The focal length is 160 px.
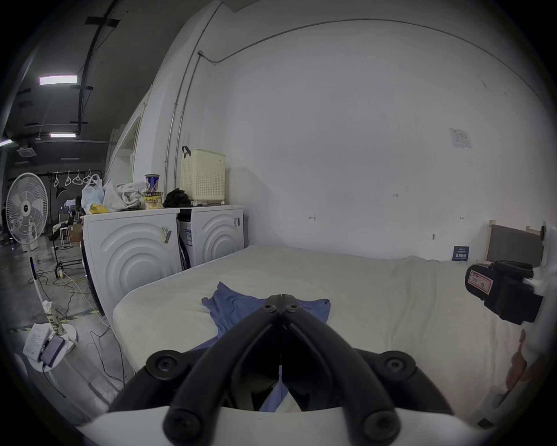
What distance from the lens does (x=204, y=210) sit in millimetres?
1045

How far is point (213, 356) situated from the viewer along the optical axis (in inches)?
1.87

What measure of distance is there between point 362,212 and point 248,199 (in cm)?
103.1

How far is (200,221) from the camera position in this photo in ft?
3.34

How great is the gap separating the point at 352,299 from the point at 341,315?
115 mm

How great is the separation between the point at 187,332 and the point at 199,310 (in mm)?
116

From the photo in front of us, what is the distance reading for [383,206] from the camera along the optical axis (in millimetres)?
1043

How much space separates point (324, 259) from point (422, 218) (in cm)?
80.6

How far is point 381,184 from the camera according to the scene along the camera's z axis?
1034mm

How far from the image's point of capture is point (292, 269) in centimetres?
85.1

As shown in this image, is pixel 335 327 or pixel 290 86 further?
pixel 290 86

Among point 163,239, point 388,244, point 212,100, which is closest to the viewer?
point 163,239

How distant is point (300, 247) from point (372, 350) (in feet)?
3.55

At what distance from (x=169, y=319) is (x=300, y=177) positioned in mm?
1266

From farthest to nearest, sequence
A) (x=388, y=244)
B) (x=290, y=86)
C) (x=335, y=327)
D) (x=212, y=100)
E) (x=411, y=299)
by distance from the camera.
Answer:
1. (x=212, y=100)
2. (x=290, y=86)
3. (x=388, y=244)
4. (x=411, y=299)
5. (x=335, y=327)

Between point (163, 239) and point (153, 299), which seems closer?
point (153, 299)

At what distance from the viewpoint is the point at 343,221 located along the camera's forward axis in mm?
1192

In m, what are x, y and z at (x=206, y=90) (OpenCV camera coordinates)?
(-1.027, -1.879, 1.690)

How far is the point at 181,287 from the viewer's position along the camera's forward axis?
0.60m

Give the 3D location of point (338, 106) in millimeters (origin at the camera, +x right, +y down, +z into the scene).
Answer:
(494, -968, 1089)

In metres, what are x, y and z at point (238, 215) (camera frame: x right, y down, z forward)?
(-0.345, -0.072, 1.388)

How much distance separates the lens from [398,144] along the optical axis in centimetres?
92.8

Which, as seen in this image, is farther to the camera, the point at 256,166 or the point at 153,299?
the point at 256,166
